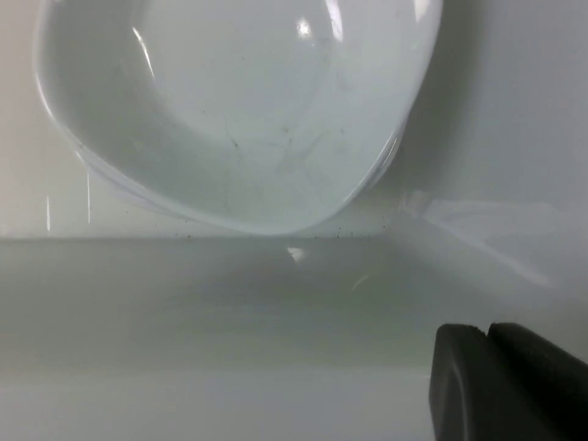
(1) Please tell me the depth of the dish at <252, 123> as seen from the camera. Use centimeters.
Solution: It's roughly 20.3 centimetres from the lens.
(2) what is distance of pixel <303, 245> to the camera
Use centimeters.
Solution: Somewhere near 28.4 centimetres.
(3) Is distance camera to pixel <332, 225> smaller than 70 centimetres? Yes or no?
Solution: Yes.
